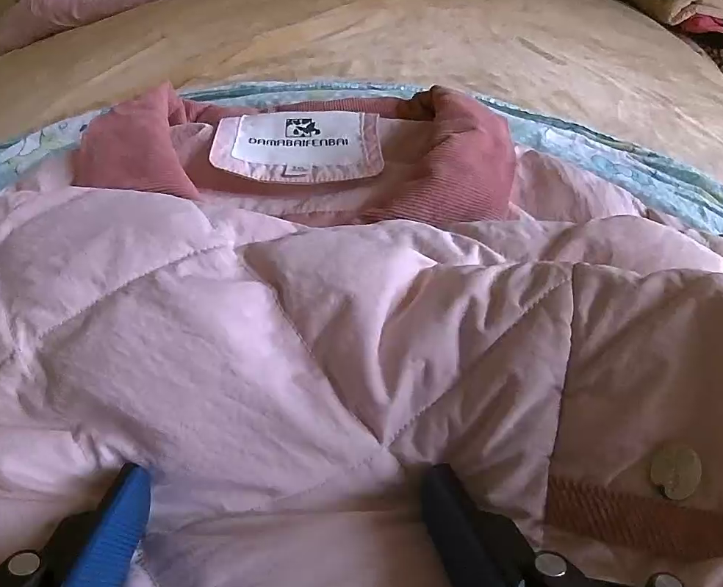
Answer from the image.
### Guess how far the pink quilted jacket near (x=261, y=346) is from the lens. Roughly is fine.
11 cm

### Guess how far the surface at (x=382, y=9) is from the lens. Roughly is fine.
59 cm

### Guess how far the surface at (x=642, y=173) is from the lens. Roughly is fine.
29 cm

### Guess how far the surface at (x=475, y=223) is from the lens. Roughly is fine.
16 cm

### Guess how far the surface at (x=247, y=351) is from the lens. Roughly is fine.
10 cm

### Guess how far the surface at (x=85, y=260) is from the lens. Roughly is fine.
11 cm

